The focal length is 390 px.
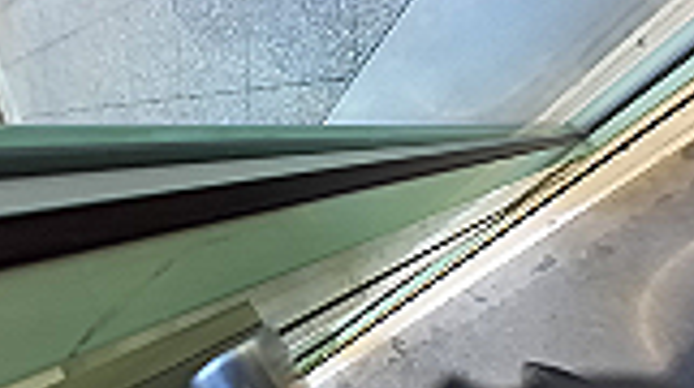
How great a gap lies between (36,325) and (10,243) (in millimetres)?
40

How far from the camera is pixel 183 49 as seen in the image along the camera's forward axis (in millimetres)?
1351

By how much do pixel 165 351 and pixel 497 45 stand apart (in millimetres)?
918

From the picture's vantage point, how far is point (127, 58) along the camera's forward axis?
1.52 meters

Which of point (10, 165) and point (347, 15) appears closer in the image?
point (10, 165)

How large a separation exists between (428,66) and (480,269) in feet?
1.79

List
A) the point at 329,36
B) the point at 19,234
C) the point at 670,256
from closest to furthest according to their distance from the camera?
1. the point at 19,234
2. the point at 670,256
3. the point at 329,36

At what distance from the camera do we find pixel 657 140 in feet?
2.52

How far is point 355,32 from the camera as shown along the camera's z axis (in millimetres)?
1035

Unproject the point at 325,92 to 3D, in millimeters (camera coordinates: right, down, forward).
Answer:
(-62, -293, 1123)

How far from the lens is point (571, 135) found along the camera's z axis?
72.2 cm

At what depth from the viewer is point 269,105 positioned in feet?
3.99

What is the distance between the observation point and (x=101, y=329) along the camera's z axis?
0.533 feet

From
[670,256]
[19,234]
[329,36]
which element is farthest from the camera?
[329,36]

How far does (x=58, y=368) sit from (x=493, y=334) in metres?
1.07

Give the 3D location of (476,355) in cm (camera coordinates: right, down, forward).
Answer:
(35.9, 45.1, 108.5)

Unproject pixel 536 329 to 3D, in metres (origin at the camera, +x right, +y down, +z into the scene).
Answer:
(0.470, 0.338, 0.969)

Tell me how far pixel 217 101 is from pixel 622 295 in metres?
1.26

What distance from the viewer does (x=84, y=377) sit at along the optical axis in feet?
0.53

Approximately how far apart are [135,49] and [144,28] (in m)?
0.10

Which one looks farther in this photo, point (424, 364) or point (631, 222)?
point (424, 364)

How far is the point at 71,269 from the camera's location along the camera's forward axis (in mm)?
135

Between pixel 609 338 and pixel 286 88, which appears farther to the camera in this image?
pixel 286 88
